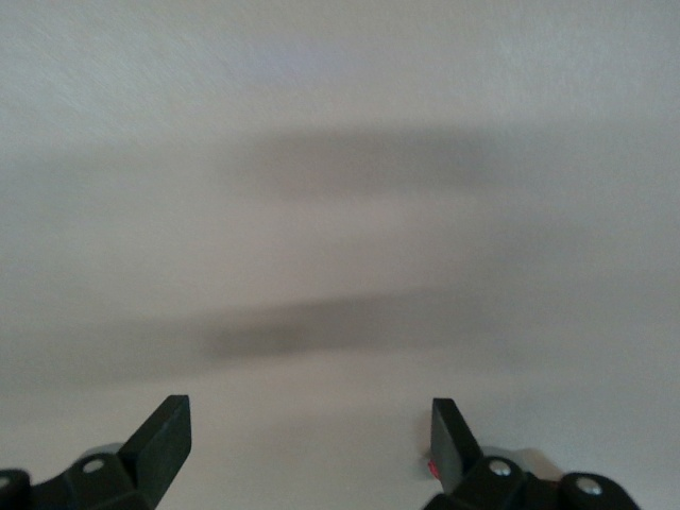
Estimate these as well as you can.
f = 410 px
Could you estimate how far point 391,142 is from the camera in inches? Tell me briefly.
Close to 8.0 in.

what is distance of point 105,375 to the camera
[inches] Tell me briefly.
I'd estimate 8.9 in.

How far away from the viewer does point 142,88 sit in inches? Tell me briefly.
Estimated at 7.2 in.

